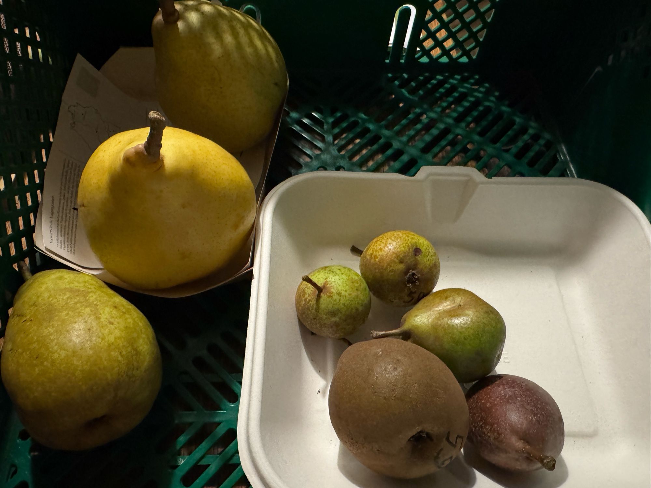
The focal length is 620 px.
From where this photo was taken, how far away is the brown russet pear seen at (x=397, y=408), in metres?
0.292 metres

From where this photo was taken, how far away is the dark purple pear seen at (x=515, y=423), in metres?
0.316 metres

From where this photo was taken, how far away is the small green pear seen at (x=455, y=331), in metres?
0.338 metres

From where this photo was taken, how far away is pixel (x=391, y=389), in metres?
0.297 metres

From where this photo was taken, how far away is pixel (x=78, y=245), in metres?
0.395 metres

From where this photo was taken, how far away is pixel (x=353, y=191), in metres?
0.423 metres

